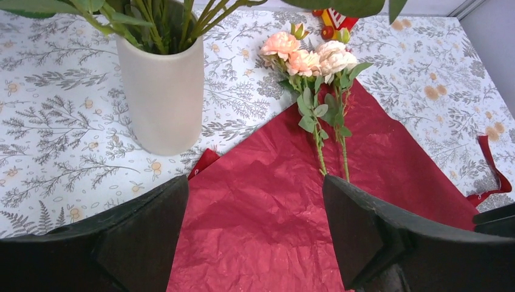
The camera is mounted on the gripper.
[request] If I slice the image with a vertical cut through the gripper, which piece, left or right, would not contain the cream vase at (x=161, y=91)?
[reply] right
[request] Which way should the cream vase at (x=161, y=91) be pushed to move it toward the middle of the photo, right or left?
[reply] right
